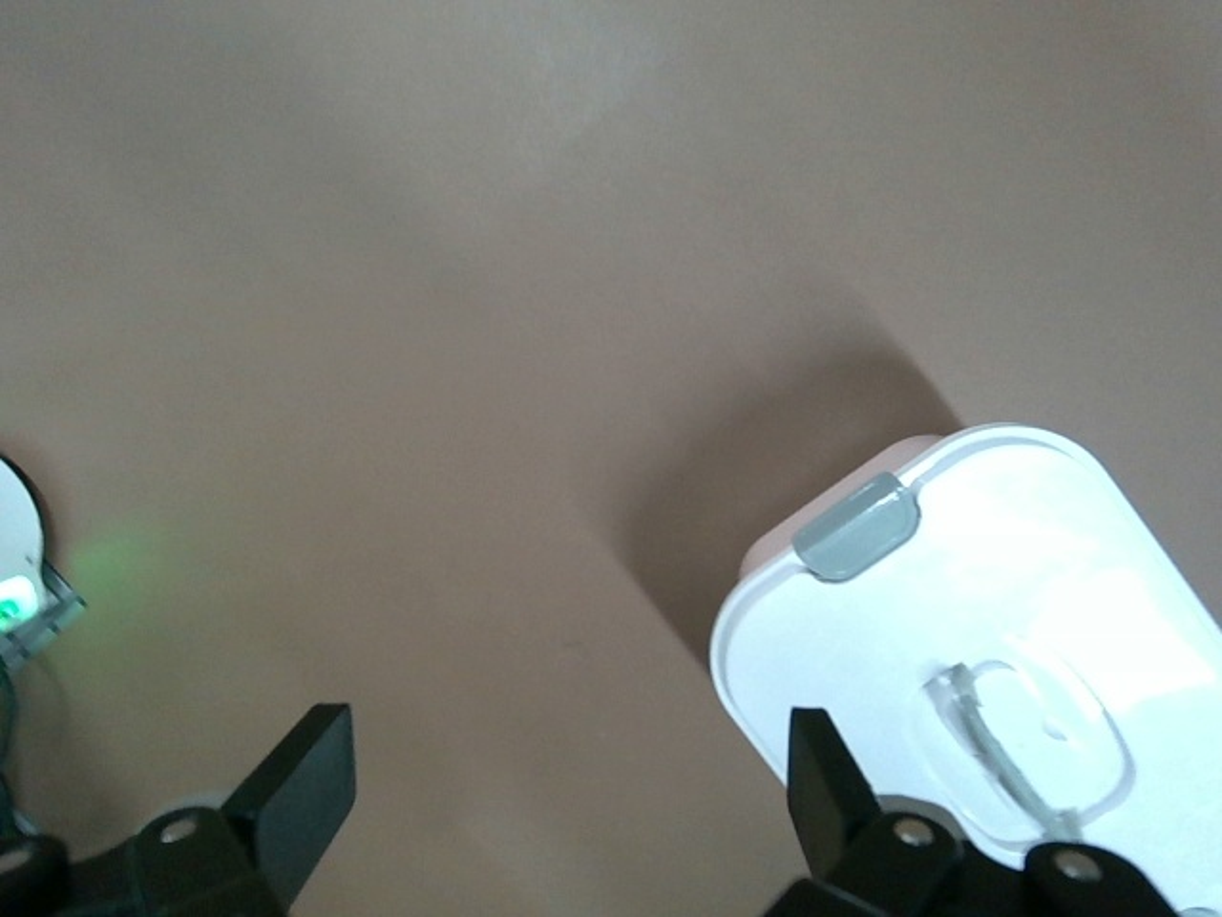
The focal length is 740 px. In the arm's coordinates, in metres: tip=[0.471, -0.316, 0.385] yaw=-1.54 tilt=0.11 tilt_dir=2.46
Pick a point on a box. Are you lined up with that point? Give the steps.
Box: pixel (993, 595)
Going straight down, the gripper lands at: (641, 460)
Gap right in the image ≈ 0.195 m
Gap up in the image ≈ -0.049 m
Image right, in the arm's axes = (cos(yaw), sin(yaw)) = (cos(-1.54), sin(-1.54)) = (0.031, -1.000)
Image up, in the arm's axes = (-sin(yaw), cos(yaw)) = (1.000, 0.031)
Move = gap right * image right + gap up * image up = 0.195 * (0.031, -1.000) + (-0.049) * (1.000, 0.031) = (-0.043, -0.197) m
New position = tip + move = (0.471, -0.316) + (-0.043, -0.197) = (0.428, -0.513) m
Length of the move = sqrt((-0.043)^2 + (-0.197)^2) = 0.202 m
Lined up (within 0.02 m)? 0.202 >= 0.02, so no
